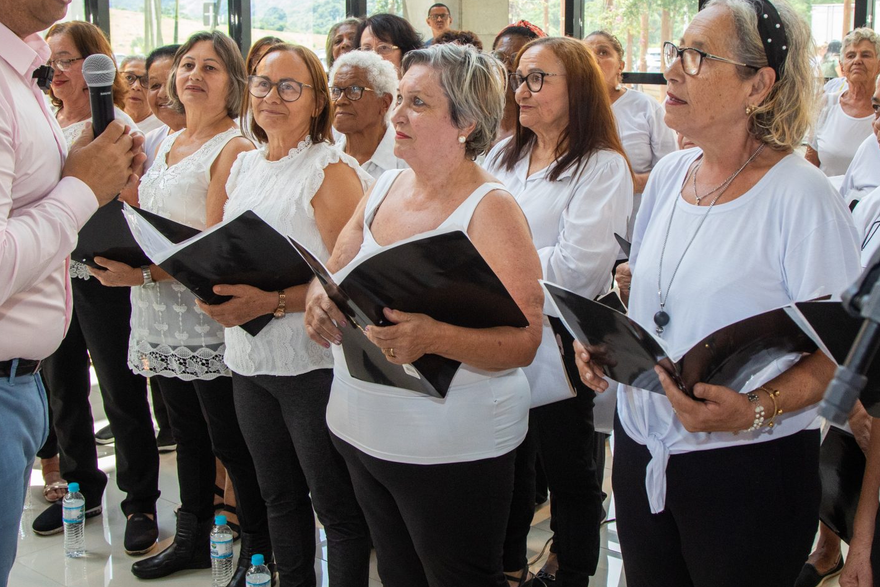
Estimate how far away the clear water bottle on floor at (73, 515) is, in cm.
367.0
